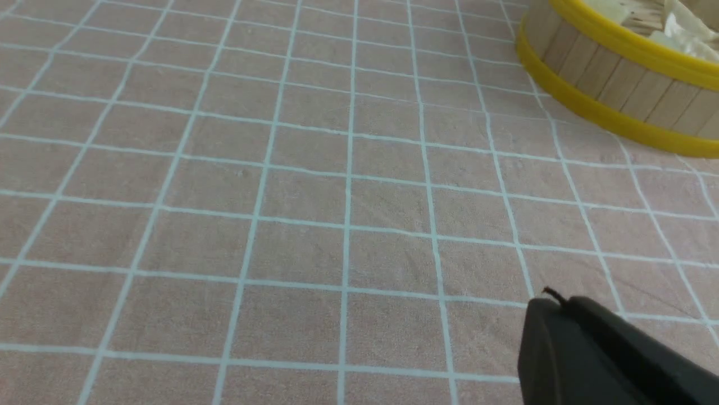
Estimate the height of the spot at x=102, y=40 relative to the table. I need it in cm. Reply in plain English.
It's 0.0 cm up.

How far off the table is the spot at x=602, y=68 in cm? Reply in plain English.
Its height is 3.8 cm.

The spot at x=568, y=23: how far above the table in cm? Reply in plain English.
It's 5.1 cm up.

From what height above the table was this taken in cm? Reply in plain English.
It's 19.9 cm up.

